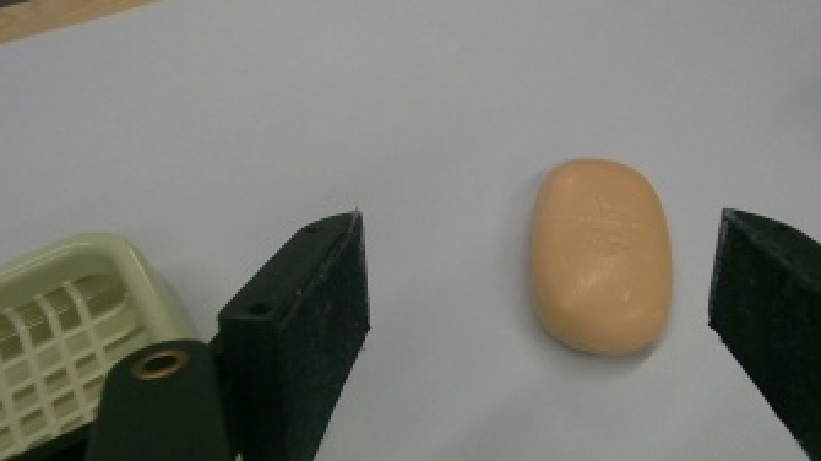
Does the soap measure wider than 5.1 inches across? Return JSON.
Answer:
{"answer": false}
